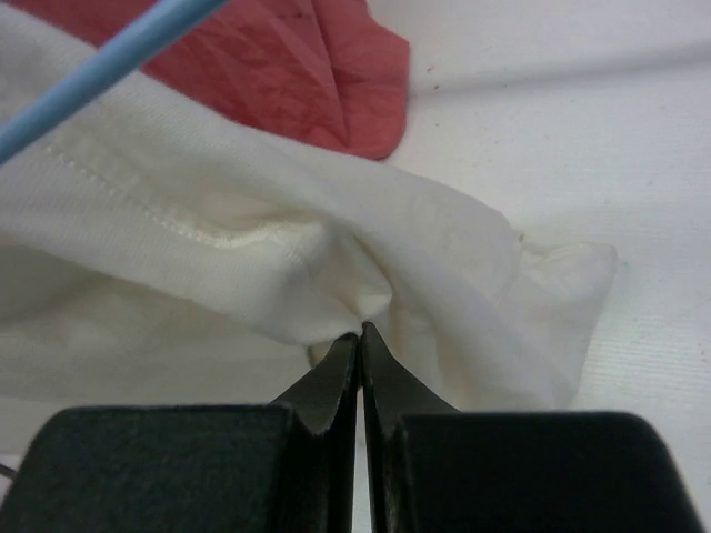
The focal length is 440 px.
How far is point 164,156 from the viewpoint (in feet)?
0.38

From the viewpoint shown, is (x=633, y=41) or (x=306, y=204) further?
(x=633, y=41)

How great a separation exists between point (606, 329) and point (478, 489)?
341mm

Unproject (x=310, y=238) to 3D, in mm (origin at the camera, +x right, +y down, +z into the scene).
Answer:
(-16, -10, 128)

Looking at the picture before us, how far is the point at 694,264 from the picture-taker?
0.31 meters

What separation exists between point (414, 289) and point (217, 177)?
75 mm

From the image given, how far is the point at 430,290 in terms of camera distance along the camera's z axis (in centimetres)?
15.6

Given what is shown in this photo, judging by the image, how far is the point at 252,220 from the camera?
129 mm

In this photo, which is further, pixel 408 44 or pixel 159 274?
pixel 408 44

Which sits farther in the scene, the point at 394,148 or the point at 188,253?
the point at 394,148

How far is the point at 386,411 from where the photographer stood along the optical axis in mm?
80

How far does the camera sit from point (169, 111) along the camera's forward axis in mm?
112

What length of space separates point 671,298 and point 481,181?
0.18 m

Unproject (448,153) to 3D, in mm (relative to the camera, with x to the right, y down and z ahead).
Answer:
(82, -117, 426)

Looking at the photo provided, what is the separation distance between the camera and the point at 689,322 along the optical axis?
30.4cm

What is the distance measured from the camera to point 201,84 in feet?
1.19

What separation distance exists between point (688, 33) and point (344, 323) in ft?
1.39

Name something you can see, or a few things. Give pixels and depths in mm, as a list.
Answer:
- red garment [323,78]: 412 mm
